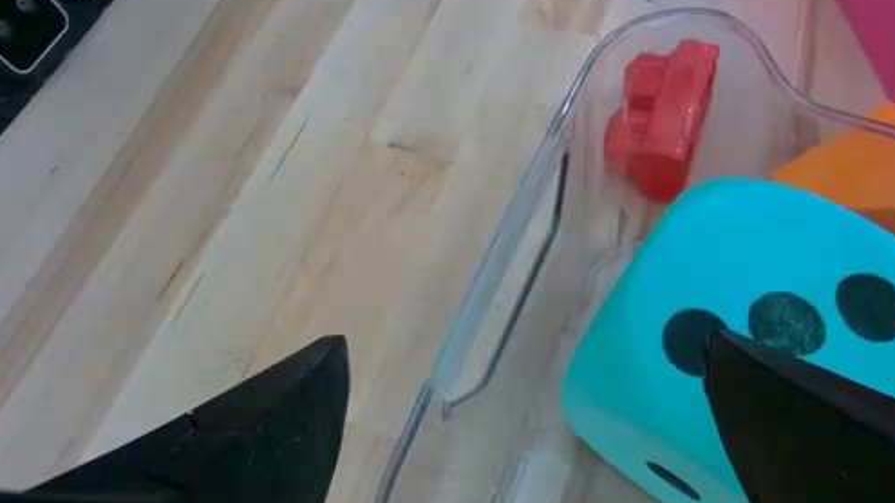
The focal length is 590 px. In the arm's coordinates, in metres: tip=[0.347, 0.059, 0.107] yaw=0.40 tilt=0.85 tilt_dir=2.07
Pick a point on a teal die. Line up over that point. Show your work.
Teal die: pixel (767, 263)
Going straight down, the gripper lands at: (552, 470)
Error right in the picture ≈ 0.056 m
Error up in the picture ≈ 0.036 m
Picture right, in the arm's axes = (cos(yaw), sin(yaw)) = (cos(0.40), sin(0.40)) = (0.921, 0.389)
Picture up, in the arm's axes = (-sin(yaw), cos(yaw)) = (-0.389, 0.921)
Move = error right × picture right + error up × picture up = 0.056 × (0.921, 0.389) + 0.036 × (-0.389, 0.921) = (0.038, 0.055) m
New position = tip + move = (0.347, 0.059) + (0.038, 0.055) = (0.385, 0.114) m
Distance to move = √(0.038² + 0.055²) = 0.067 m
Lined up before the move (within 0.02 m)? 0.067 ≥ 0.02, so no
